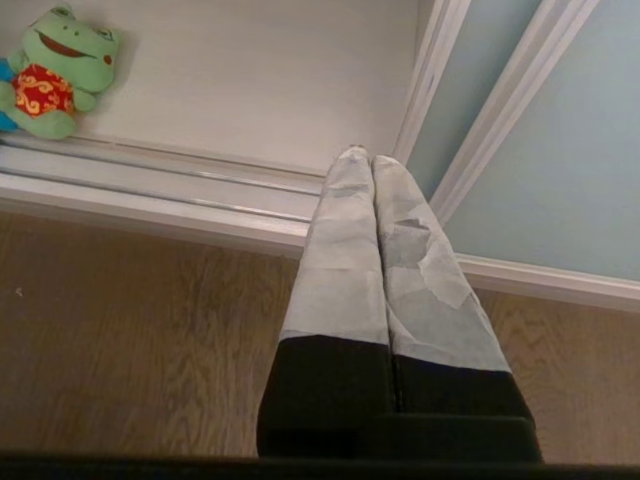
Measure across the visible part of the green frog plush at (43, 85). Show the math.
Actual span ≈ 18.4 cm
Opposite edges: (13, 129), (86, 24)
Span in pixels = √((86 − 13)² + (129 − 24)²) = 128 px
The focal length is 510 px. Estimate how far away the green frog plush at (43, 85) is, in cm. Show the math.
Depth = focal length × actual span / span in pixels = 510 × 18.4 / 128 = 73.3 cm
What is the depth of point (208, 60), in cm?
81.6
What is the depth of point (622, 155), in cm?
43.4
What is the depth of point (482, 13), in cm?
35.6
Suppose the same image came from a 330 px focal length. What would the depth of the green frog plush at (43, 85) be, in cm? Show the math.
Depth = focal length × actual span / span in pixels = 330 × 18.4 / 128 = 47.4 cm
